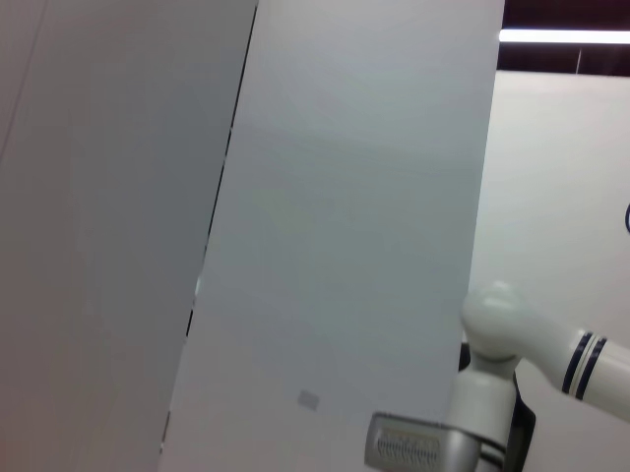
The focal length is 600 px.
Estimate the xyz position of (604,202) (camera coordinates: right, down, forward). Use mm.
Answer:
(1339, -166, 2731)

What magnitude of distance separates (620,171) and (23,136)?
2770 millimetres

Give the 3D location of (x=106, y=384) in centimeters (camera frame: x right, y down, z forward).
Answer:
(-24.8, 18.1, 74.5)

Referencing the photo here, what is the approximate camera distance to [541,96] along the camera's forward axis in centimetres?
293.9

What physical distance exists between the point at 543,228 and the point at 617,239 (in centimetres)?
30.6

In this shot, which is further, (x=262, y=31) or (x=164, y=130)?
(x=262, y=31)

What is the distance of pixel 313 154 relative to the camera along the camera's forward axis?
0.955 m

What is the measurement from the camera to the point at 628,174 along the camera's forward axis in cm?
275.1

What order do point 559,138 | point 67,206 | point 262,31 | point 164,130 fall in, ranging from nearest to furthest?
point 67,206 → point 164,130 → point 262,31 → point 559,138

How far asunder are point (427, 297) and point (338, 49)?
43.2 cm

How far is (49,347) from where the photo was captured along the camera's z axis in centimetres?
64.5

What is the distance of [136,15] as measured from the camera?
732 millimetres

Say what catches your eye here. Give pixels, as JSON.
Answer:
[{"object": "white arm joint", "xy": [512, 335]}]

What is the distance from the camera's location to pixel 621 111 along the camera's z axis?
285.4 centimetres

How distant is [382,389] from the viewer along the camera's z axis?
0.854 metres

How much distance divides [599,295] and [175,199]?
230.3 cm

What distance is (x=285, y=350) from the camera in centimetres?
88.9

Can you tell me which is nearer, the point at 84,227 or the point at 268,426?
the point at 84,227
